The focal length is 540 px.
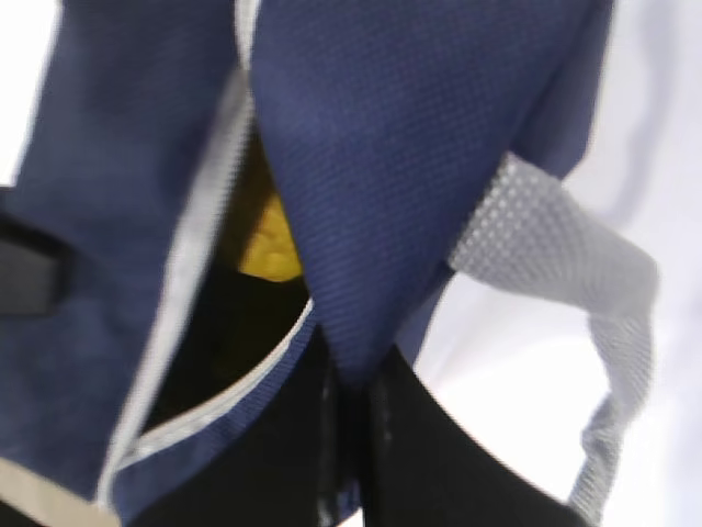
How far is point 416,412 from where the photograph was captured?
8.1 centimetres

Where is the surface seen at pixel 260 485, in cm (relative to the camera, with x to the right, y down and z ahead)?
(-1.1, 2.8, 6.3)

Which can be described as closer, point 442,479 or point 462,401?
point 442,479

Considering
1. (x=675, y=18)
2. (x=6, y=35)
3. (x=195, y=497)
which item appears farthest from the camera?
(x=6, y=35)

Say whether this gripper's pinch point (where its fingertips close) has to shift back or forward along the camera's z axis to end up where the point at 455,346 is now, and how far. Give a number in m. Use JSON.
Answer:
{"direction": "forward", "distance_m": 0.208}

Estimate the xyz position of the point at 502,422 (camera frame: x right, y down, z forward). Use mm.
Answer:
(88, 105, 318)

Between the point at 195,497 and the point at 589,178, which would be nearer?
the point at 195,497

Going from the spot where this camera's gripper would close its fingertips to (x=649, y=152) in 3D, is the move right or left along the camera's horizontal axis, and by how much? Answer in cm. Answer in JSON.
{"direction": "right", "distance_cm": 15.9}

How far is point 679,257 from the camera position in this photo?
11.18 inches

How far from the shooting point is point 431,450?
0.071 m

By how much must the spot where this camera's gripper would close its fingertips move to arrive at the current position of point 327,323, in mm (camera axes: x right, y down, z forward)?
(-4, -10, -18)

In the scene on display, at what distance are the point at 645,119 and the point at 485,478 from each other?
281mm

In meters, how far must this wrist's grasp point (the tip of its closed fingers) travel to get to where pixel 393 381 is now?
0.032

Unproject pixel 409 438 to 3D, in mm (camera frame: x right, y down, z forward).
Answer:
(8, 27, 74)

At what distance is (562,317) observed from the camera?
306 millimetres

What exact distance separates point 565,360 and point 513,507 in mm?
271

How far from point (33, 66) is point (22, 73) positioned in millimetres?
13

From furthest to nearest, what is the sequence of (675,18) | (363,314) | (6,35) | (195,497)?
(6,35) > (675,18) > (363,314) > (195,497)

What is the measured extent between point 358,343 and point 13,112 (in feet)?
1.484

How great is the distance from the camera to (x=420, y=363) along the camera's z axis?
33.7cm

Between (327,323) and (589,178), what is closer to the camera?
(327,323)

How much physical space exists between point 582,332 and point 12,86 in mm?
461

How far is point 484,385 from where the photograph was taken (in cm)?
32.2

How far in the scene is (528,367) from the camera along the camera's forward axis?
12.34 inches

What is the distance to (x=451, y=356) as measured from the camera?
12.97 inches

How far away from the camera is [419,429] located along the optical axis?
0.251 feet

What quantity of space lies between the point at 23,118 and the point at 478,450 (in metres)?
0.476
